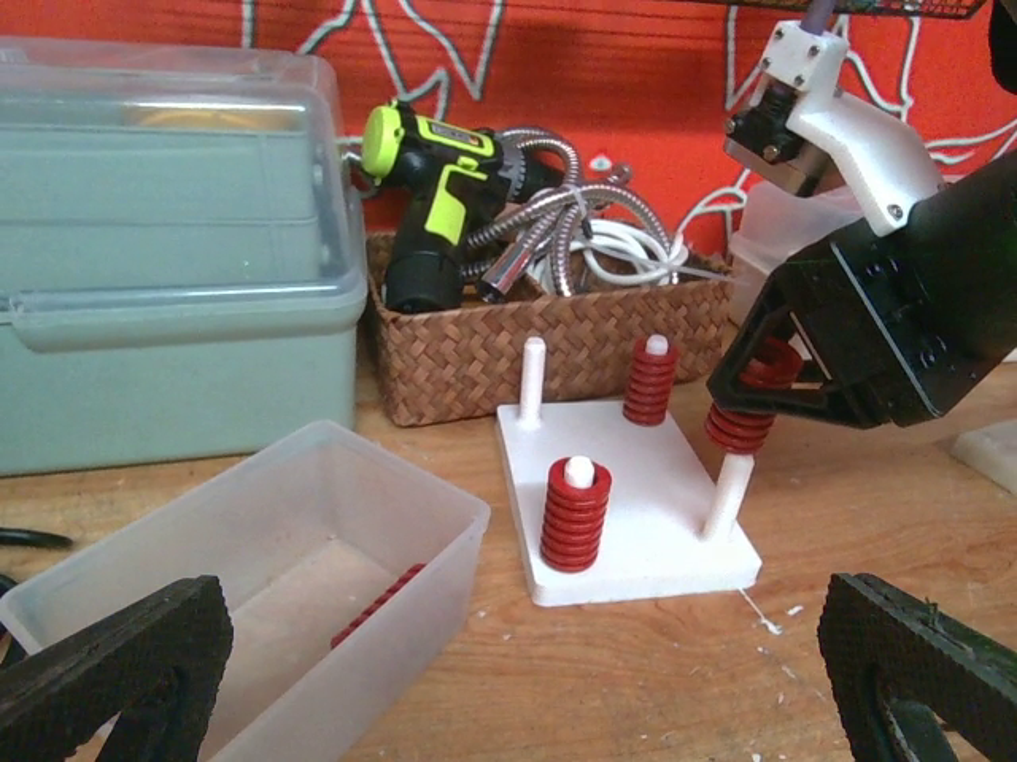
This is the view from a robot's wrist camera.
Operator: For the large red spring at pixel <655, 361>, is its width over 2 inches?
Robot: no
Operator: Is the grey-green box nearer to the camera than the large red spring at pixel <655, 361>, or the other way round? Reply in plain English.
Robot: The closer one is the grey-green box.
Operator: What depth does the camera see the wicker basket at? Reply in plain English.
Robot: Roughly 16 inches.
